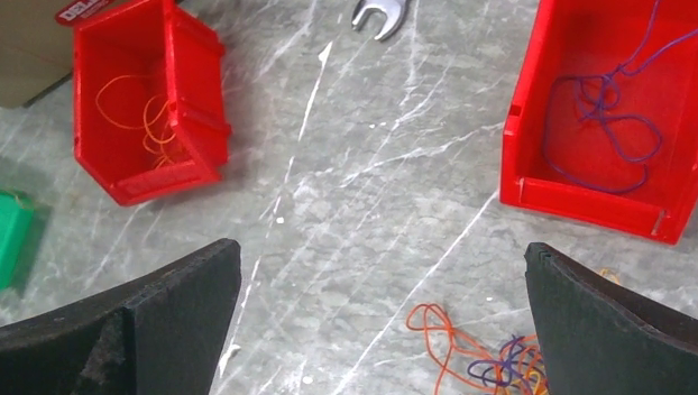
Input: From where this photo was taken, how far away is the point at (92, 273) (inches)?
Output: 21.7 inches
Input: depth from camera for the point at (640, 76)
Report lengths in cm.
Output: 34.6 centimetres
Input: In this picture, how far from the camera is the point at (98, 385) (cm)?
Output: 8.5 centimetres
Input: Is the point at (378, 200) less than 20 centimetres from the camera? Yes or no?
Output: No
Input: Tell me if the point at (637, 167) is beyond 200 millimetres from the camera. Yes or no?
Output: Yes
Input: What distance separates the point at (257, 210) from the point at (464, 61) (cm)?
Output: 23.5 centimetres
